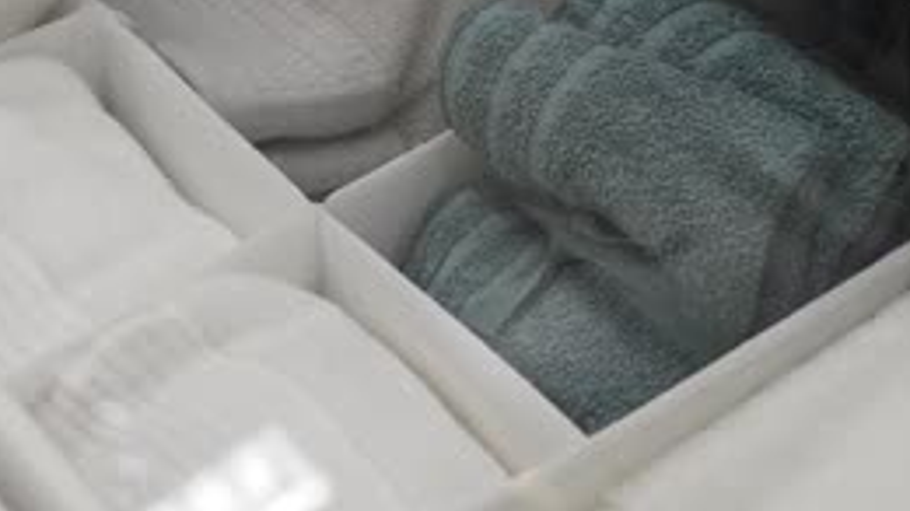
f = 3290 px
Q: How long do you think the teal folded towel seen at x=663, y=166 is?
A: 0.18 m or so.
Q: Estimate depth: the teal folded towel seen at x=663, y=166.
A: About 1.30 m.
